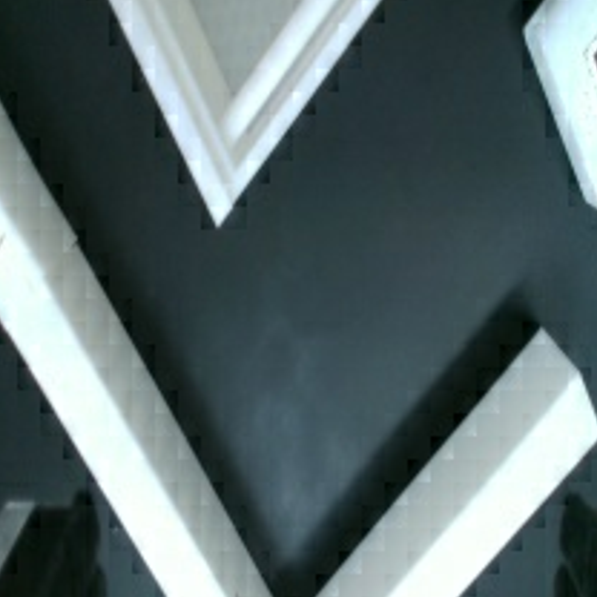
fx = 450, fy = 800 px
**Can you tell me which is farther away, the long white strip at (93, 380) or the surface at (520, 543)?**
The surface at (520, 543).

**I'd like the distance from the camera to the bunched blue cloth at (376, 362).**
Not in the image.

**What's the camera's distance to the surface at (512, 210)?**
About 0.203 m.

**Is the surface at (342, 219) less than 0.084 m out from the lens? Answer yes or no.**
No.

